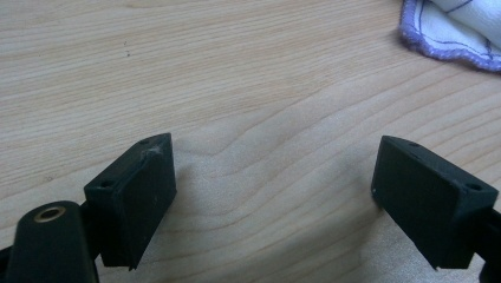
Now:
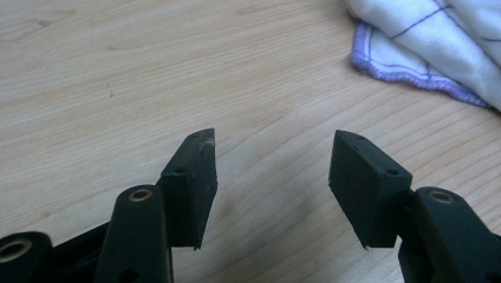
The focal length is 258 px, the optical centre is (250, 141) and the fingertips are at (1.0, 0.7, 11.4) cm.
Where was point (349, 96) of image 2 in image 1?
[396, 72]
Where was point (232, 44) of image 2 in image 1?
[265, 9]
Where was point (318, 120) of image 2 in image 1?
[360, 97]
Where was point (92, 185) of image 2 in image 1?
[102, 150]
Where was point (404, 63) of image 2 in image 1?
[461, 40]
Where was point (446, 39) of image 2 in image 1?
out of view
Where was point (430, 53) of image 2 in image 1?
[496, 29]
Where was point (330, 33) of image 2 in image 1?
[374, 5]
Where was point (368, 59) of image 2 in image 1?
[419, 33]
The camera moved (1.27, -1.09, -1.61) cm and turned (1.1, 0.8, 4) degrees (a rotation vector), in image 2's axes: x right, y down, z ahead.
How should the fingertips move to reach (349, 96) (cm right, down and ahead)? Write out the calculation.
Same point in image 1: (396, 72)
Lens distortion: small
Without the rotation = (396, 72) rotated by (-1.1, -0.8, -4) degrees = (386, 68)
Shift in x = 386 − 349 = 37 px
Pixels from centre = 386 − 250 = 136 px
Depth = (focal length × move right − pixels from centre × move ahead) / shift = (258 × 1.27 − 136 × (-1.61)) / 37 = (327.66 − (-218.96)) / 37 = 546.62 / 37 = 14.8 cm
Right of the camera = (x − centre x) × depth / focal length = (349 − 250) × 14.8 / 258 = 5.7 cm
Down from the camera = (y − centre y) × depth / focal length = (96 − 141) × 14.8 / 258 = -2.6 cm
From the fingertips = (right, down, depth) − fingertips = (5.7, -2.6, 14.8) − (1.0, 0.7, 11.4) = (4.7, -3.3, 3.4) cm
Would closing now pinch that exact spot? no
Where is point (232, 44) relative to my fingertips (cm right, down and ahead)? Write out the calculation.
Same point in image 1: (265, 9)
Lens distortion: small
Without the rotation = (265, 9) rotated by (-1.1, -0.8, -4) degrees = (252, 15)
Shift in y = 15 − 44 = -29 px
Pixels from centre = 15 − 141 = -126 px
Depth = (focal length × move down − pixels from centre × move ahead) / shift = (258 × (-1.09) − (-126) × (-1.61)) / (-29) = (-281.22 − 202.86) / (-29) = -484.08 / (-29) = 16.7 cm
Right of the camera = (x − centre x) × depth / focal length = (232 − 250) × 16.7 / 258 = -1.2 cm
Down from the camera = (y − centre y) × depth / focal length = (44 − 141) × 16.7 / 258 = -6.3 cm
From the fingertips = (right, down, depth) − fingertips = (-1.2, -6.3, 16.7) − (1.0, 0.7, 11.4) = (-2.2, -7.0, 5.3) cm
Would closing now pinch that exact spot? no
